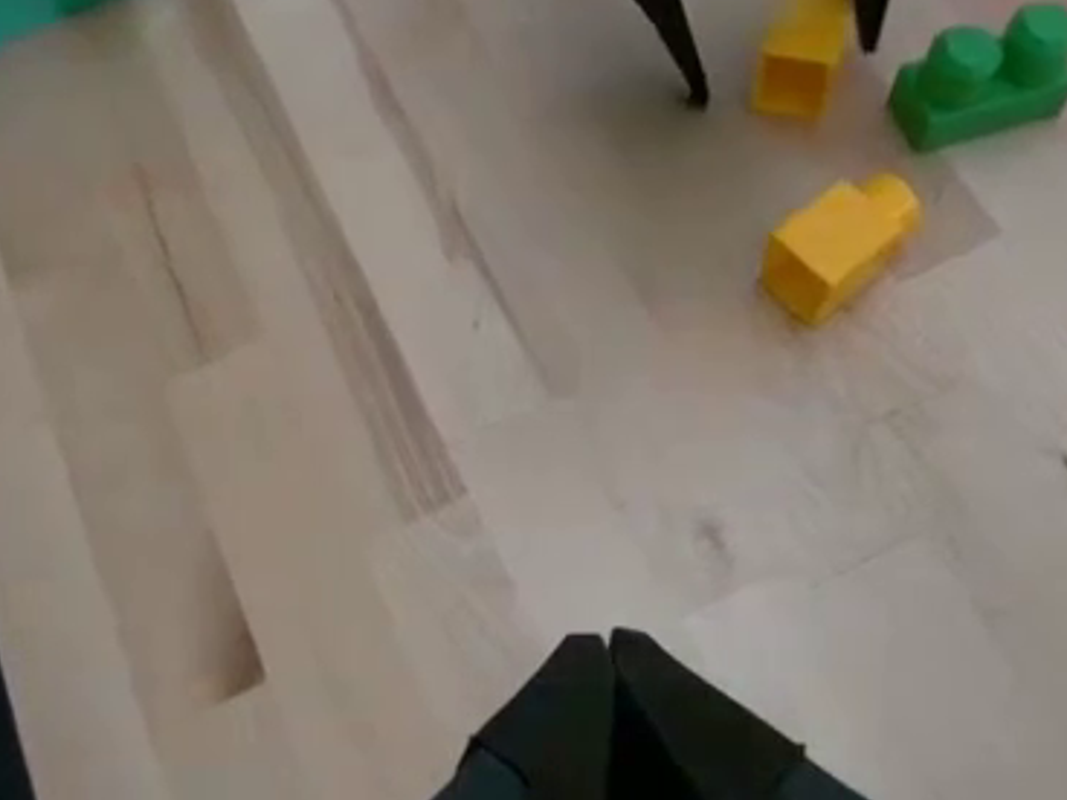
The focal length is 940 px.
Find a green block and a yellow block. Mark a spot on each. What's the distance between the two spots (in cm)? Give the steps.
Green block: pixel (993, 82), depth ≈ 36.7 cm
Yellow block: pixel (830, 247), depth ≈ 33.9 cm
Difference in the image plane ≈ 10.4 cm
Depth difference = 36.7 − 33.9 = 2.8 cm
Distance = √(difference in the image plane² + depth difference²) = √(10.4² + 2.8²) = 10.8 cm
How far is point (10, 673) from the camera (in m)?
0.35
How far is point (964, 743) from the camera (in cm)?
30.8
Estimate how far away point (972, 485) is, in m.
0.34
